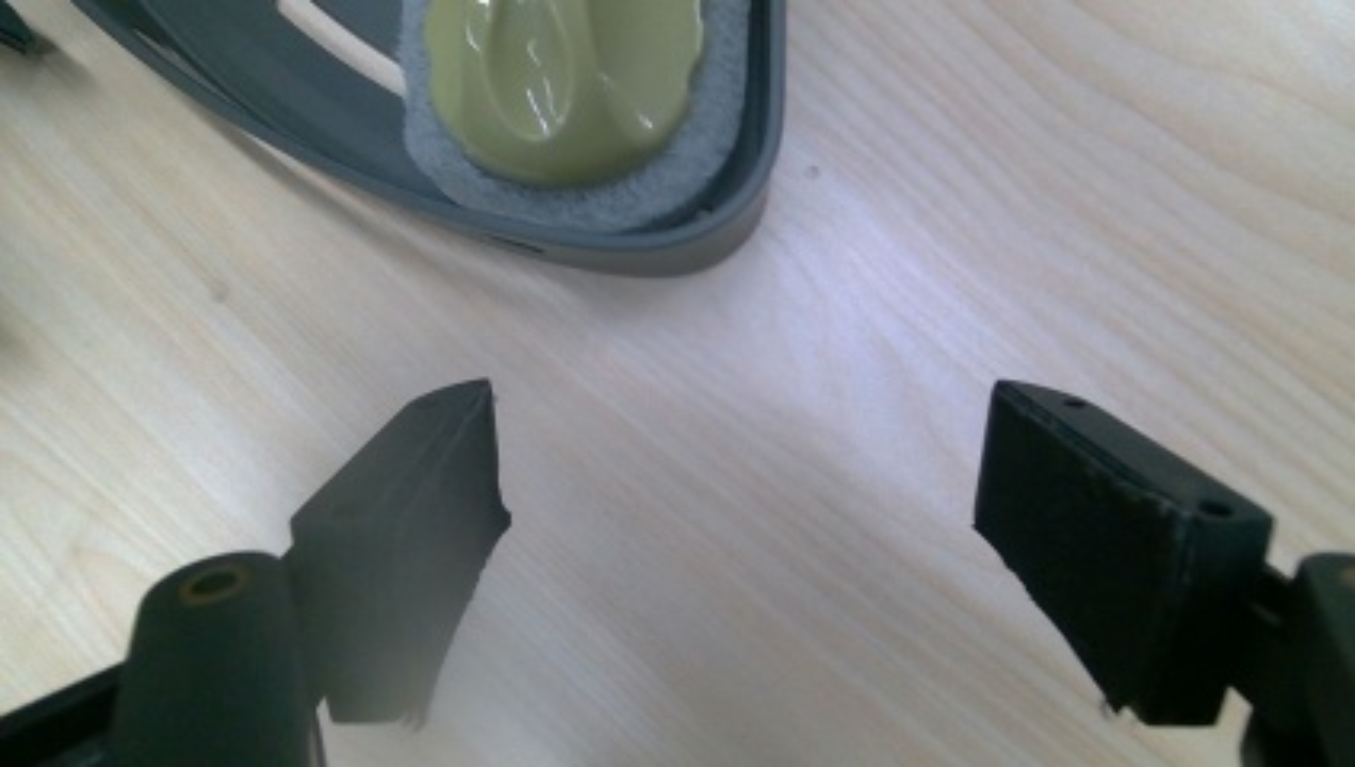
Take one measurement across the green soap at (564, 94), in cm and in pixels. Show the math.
Real span ≈ 5.4 cm
Endpoints: (433, 94), (688, 94)
Span in the image = 688 - 433 = 255 px
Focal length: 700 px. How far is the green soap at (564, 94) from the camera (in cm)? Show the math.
Distance = focal length × real span / span in the image = 700 × 5.4 / 255 = 14.8 cm
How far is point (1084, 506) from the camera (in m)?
0.078
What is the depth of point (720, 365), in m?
0.181
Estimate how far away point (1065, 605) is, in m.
0.082
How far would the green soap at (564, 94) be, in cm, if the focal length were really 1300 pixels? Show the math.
Distance = focal length × real span / span in the image = 1300 × 5.4 / 255 = 27.5 cm
